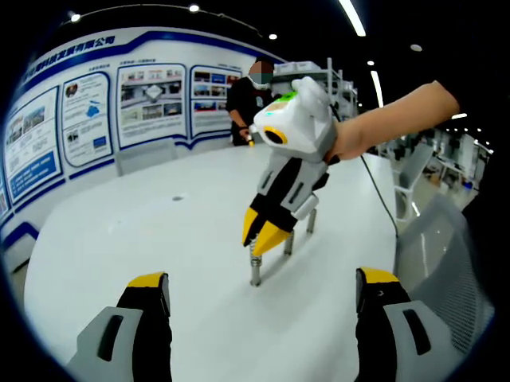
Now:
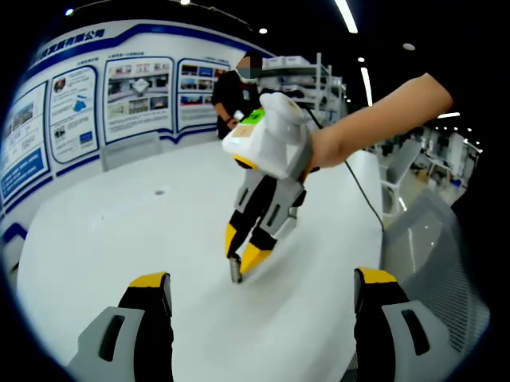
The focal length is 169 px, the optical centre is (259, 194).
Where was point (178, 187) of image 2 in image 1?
[194, 192]
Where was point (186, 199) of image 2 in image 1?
[203, 204]
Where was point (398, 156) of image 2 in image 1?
[410, 160]
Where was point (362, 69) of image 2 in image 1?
[372, 73]
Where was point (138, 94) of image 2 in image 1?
[151, 100]
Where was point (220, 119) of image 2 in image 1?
[234, 125]
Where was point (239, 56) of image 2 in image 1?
[250, 62]
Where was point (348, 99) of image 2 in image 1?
[360, 104]
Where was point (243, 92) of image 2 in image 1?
[256, 99]
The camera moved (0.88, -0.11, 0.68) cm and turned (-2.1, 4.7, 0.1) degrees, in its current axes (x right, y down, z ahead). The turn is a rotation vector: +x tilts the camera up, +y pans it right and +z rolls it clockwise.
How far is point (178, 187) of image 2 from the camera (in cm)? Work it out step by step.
Same point in image 1: (194, 192)
Lens distortion: too large to triangulate
Estimated depth ≈ 51.5 cm
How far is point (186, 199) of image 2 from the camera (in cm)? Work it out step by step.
Same point in image 1: (203, 204)
Lens distortion: too large to triangulate
Estimated depth ≈ 44.9 cm
